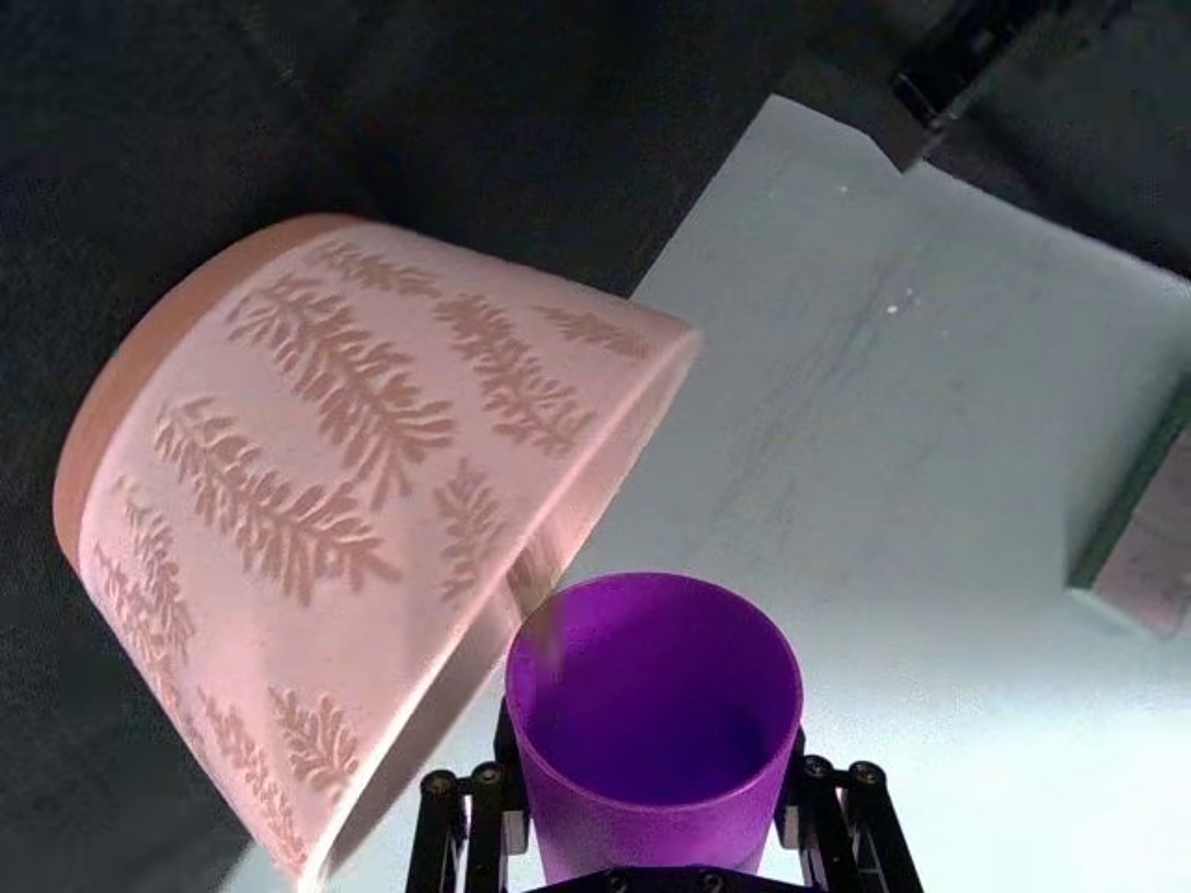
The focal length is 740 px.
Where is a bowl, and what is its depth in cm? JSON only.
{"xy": [354, 505], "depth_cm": 10.2}
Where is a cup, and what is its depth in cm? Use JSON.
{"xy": [652, 715], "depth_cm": 16.3}
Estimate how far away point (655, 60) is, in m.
0.260
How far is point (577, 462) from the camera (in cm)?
10.2
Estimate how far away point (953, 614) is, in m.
0.724
